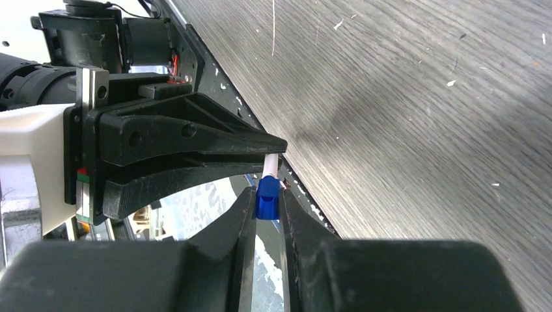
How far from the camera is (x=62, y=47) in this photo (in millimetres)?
316

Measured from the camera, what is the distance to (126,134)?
0.12 m

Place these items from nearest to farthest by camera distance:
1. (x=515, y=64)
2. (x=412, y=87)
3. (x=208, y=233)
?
(x=208, y=233), (x=515, y=64), (x=412, y=87)

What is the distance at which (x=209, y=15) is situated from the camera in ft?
1.03

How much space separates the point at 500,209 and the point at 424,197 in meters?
0.03

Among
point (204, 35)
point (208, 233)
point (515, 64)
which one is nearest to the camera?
point (208, 233)

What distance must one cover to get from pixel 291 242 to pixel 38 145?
0.363 ft

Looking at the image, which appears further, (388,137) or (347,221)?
(347,221)

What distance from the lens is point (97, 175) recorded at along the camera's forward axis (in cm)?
13.1

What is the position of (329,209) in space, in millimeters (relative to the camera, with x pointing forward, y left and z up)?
(215, -44, -38)

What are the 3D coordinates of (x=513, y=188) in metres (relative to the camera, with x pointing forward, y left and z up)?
(0.118, -0.102, -0.012)

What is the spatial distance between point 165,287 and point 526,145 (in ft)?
0.46

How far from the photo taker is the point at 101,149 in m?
0.13

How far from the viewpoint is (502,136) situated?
0.386 ft

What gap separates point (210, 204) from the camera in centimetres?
42.0

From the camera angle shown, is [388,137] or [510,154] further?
[388,137]

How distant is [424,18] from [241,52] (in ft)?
0.58

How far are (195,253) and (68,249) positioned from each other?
1.6 cm

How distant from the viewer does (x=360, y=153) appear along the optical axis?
18.1cm

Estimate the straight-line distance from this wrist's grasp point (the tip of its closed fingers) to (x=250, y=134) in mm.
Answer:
65

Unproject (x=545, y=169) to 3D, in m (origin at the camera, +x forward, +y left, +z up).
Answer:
(0.109, -0.106, -0.004)

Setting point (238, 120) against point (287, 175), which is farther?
point (287, 175)

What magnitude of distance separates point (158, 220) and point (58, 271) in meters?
0.81

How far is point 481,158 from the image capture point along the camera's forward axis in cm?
12.6

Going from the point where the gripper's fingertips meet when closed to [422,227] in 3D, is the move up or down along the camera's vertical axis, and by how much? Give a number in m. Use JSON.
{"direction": "down", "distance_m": 0.020}

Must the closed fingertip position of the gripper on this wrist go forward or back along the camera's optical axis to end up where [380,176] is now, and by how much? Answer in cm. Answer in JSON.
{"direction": "forward", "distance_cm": 2.2}

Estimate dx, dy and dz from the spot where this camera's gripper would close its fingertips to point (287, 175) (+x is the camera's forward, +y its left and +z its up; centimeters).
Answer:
(10.3, -1.6, 0.4)
